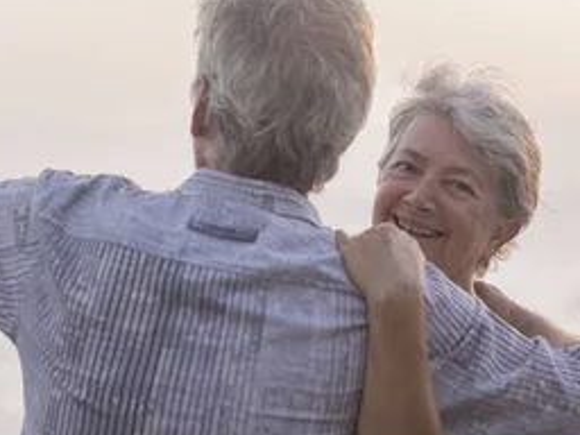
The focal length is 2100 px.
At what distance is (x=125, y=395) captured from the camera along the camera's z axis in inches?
100

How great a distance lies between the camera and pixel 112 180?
2.66 m

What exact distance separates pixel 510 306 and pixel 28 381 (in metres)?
0.83

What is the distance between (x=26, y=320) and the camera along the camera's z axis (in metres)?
2.64

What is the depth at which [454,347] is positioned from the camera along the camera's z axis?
2628 mm

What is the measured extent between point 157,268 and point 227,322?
109mm

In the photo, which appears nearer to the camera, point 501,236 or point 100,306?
point 100,306

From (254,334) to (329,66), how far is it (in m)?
0.34

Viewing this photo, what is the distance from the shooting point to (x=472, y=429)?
2671 millimetres

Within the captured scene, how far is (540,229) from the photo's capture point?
42264 millimetres

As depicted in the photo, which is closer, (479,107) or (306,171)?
(306,171)

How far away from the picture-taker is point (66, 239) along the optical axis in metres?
2.59

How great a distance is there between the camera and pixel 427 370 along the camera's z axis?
8.48 ft

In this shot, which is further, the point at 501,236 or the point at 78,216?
the point at 501,236

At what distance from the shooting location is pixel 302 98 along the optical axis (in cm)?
258

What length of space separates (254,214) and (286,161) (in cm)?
8

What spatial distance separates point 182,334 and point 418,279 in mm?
298

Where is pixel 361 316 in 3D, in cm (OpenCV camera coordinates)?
(9, 12, 258)

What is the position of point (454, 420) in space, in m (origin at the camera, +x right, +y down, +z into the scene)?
(0.21, 0.26, 2.66)

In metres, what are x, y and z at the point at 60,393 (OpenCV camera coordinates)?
(-0.28, 0.22, 2.59)

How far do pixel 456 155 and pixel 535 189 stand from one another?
0.48ft
